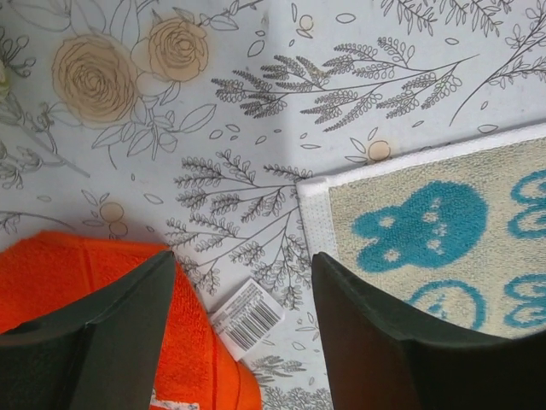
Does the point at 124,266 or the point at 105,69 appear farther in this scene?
the point at 124,266

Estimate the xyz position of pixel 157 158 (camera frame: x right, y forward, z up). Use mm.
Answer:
(-57, 176, 23)

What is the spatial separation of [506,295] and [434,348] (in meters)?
0.204

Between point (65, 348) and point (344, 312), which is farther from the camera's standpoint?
point (344, 312)

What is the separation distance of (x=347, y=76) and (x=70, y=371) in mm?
153

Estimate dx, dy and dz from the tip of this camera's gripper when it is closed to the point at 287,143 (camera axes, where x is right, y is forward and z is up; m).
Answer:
(0.019, 0.029, 0.050)

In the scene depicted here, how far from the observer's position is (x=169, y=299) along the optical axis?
0.137 m

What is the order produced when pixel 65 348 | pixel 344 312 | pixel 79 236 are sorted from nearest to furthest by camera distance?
pixel 65 348
pixel 344 312
pixel 79 236

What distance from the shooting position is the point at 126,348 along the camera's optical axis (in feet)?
0.288

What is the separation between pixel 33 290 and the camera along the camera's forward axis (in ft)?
0.630

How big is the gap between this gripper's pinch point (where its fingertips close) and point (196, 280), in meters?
0.069

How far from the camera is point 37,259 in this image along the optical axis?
0.179 m

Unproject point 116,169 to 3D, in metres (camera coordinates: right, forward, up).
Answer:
(-0.078, 0.177, 0.018)

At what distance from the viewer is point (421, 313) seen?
8.6 centimetres

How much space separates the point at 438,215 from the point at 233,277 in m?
0.114

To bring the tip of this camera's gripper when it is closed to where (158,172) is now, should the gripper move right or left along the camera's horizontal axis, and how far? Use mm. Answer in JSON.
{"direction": "left", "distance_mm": 45}

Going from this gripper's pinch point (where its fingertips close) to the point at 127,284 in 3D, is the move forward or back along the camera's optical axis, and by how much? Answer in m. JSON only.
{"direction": "back", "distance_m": 0.048}

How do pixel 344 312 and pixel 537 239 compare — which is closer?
pixel 344 312

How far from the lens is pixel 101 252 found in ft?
0.595

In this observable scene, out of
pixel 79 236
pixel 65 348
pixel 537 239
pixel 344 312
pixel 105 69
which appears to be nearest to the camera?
pixel 65 348

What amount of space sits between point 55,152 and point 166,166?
0.181ft

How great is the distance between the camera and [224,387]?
8.74 inches

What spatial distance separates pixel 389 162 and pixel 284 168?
5.1 centimetres

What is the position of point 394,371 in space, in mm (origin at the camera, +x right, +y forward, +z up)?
(22, 66, -30)

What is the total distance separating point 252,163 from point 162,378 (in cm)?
15.3

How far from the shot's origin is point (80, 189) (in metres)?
0.180

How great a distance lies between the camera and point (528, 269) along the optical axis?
213 mm
